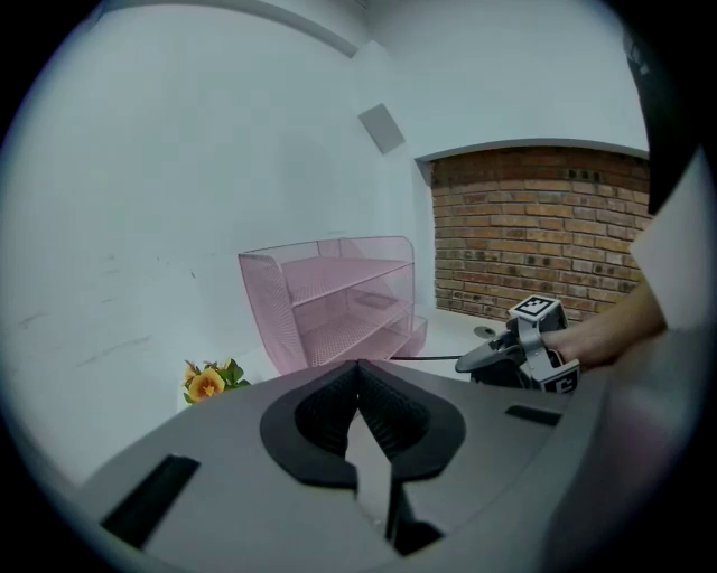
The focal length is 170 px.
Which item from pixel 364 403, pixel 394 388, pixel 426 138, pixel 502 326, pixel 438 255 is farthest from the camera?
pixel 438 255

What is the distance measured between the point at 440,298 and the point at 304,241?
2.662 feet

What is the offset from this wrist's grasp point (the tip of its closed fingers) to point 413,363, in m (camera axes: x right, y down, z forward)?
(0.124, 0.132, 0.246)

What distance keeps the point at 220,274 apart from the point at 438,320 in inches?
25.43

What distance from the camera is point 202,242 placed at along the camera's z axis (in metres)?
0.315

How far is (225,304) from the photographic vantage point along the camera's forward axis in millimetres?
373

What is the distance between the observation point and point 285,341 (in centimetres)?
20.0

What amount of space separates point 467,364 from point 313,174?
2.128 ft

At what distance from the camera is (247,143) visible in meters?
0.335

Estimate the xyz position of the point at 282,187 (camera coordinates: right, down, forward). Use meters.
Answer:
(-0.216, -0.282, 0.436)

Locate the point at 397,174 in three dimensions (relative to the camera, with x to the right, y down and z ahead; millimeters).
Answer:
(194, -521, 714)

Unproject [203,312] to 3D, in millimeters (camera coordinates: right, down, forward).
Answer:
(-380, 74, 332)

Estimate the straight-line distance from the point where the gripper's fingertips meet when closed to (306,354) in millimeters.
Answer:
76

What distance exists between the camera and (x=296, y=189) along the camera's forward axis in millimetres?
468

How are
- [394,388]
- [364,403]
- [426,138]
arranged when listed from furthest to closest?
[426,138] → [364,403] → [394,388]

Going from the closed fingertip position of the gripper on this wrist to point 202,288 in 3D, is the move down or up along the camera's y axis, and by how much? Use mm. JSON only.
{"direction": "up", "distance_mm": 41}

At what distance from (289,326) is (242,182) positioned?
0.430 m

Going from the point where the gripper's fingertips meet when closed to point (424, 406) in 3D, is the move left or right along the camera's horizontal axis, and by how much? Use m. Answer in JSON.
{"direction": "right", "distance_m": 0.019}

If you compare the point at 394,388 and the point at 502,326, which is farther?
the point at 502,326

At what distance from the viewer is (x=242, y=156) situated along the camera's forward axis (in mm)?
337

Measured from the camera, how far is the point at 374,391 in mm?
85

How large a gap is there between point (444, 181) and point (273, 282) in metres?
0.956

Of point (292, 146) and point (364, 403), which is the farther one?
point (292, 146)

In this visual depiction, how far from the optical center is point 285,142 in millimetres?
408

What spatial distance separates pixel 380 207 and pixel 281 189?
1.552ft

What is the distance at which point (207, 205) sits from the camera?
12.13 inches

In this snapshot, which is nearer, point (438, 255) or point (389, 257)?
point (389, 257)
